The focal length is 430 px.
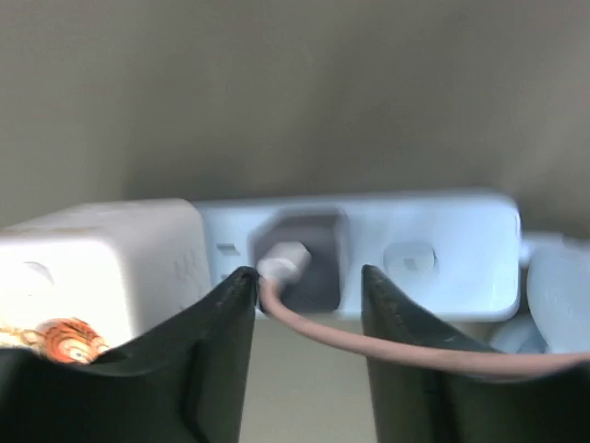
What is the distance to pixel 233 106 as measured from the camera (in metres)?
0.186

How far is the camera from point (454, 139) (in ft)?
0.556

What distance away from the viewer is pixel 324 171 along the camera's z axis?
184 millimetres

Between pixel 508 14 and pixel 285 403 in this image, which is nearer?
pixel 508 14

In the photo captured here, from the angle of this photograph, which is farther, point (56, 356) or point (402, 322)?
point (56, 356)

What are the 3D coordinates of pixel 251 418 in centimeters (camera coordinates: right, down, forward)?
(-2.2, 10.1, 22.2)

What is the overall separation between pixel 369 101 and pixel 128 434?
0.488 ft

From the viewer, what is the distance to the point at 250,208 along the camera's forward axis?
0.168 meters

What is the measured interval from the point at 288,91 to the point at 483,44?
0.077 m

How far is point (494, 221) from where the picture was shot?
14.8cm

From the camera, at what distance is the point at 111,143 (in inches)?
7.97

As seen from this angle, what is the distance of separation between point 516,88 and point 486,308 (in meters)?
0.084

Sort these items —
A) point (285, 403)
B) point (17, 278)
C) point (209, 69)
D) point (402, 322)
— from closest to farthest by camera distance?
point (402, 322) → point (17, 278) → point (209, 69) → point (285, 403)

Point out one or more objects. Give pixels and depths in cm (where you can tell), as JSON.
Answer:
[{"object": "pale blue power strip", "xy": [431, 254], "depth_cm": 15.6}, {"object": "white cube charger", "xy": [88, 265], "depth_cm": 11.8}, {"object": "thin pink cable", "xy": [387, 348]}]

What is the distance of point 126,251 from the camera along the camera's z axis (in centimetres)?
12.0

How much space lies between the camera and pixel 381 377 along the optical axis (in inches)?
4.24

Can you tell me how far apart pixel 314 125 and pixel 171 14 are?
7.7cm

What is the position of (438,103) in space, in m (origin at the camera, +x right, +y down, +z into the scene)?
(0.056, -0.046, 0.168)
